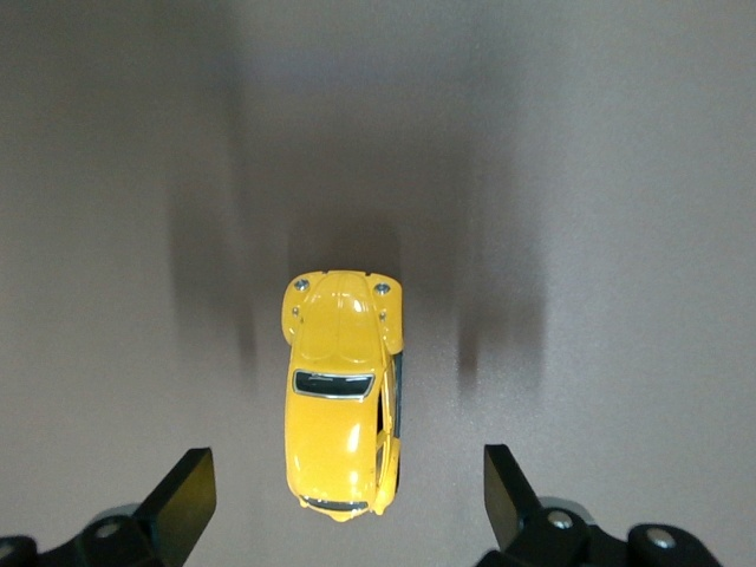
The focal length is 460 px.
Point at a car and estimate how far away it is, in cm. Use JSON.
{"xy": [340, 391], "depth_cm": 14.2}
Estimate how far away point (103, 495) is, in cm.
21.6
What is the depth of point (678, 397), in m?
0.17
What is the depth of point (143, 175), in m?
0.18
